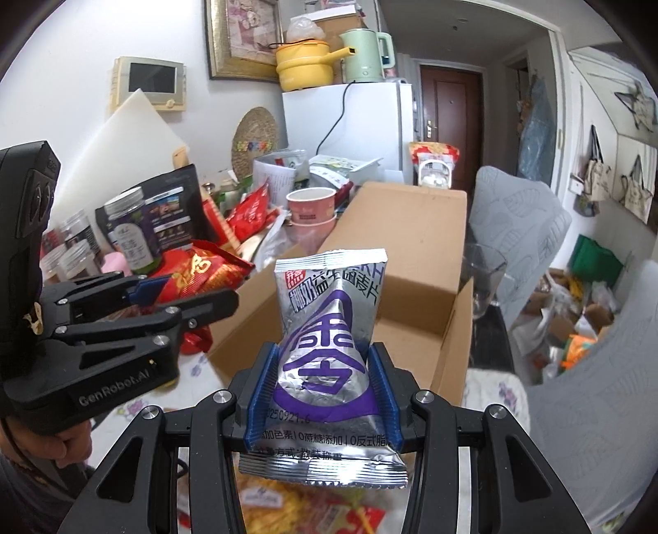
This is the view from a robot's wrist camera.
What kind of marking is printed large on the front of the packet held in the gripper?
Large purple Chinese-style characters
Can you tell how far the surface at column 265, row 70 is from the camera?
716 millimeters
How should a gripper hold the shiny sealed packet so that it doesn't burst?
Gently, with light even pressure
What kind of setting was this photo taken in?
It was taken inside a home, at a cluttered table with chairs beside it.
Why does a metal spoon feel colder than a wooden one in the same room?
Metal conducts heat away from your hand faster than wood does.
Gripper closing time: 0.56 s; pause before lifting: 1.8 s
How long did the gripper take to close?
0.56 s
Please identify which of the surface at column 302, row 487 and the silver-purple snack packet seen at column 333, row 328 is nearest the camera.
the silver-purple snack packet seen at column 333, row 328
